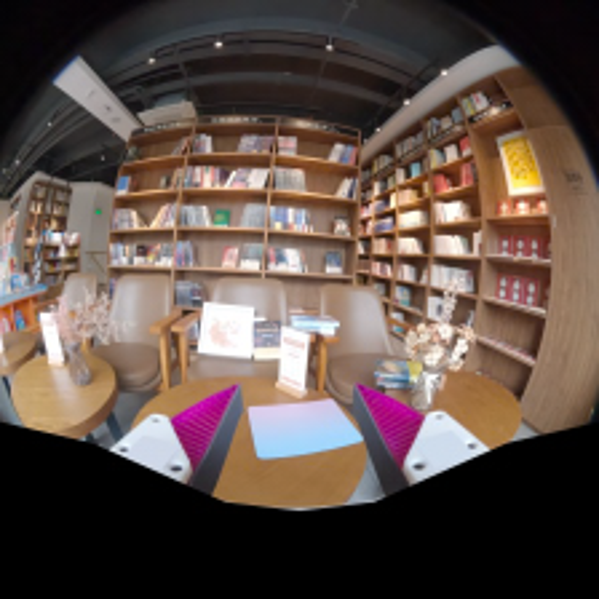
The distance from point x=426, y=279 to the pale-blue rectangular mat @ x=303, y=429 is two hundred fifty centimetres.
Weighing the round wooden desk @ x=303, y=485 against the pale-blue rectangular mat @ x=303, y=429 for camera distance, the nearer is the round wooden desk.
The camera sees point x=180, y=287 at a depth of one hundred ninety-five centimetres.
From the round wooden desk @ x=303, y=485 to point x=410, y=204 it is three hundred fifteen centimetres.
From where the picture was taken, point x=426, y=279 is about two hundred forty-six centimetres away.
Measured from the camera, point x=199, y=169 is one hundred seventy-eight centimetres away.
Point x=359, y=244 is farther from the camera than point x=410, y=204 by one hundred ninety-six centimetres.
